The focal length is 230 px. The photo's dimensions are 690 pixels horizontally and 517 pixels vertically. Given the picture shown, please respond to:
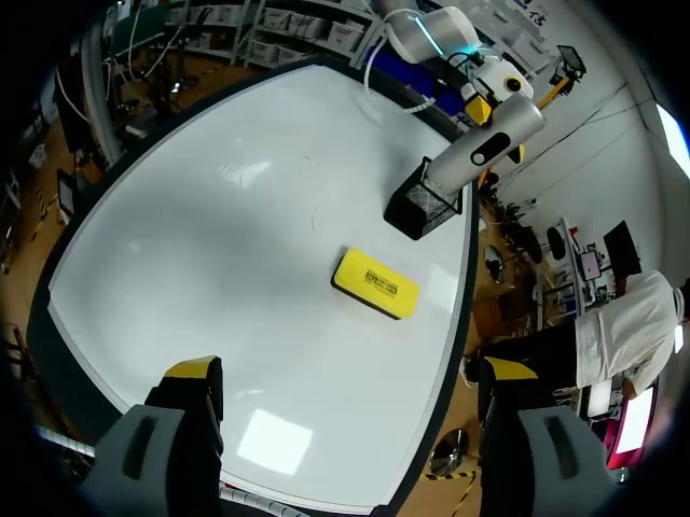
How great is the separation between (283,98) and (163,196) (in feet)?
1.060

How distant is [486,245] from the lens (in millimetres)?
1870

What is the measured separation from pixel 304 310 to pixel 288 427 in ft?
0.454

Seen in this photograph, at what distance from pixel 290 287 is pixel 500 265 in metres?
2.144

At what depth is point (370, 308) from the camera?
28.5cm

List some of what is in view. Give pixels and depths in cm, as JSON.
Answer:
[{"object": "eraser", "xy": [376, 282], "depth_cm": 27.4}]

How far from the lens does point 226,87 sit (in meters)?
0.335

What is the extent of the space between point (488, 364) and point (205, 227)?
298mm

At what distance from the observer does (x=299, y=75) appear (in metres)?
0.441

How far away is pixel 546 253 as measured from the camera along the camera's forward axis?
2290 millimetres

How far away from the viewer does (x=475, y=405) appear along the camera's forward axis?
47.37 inches

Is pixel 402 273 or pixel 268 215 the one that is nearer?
pixel 268 215

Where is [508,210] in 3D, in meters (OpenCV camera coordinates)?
(1.986, -0.667, 2.311)

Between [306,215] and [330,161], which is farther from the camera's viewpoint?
[330,161]

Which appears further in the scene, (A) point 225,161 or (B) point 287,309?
(A) point 225,161

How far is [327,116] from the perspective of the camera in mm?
400

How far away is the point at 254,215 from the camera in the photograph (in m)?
0.268

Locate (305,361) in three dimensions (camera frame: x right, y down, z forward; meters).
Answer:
(-0.050, 0.108, 0.232)
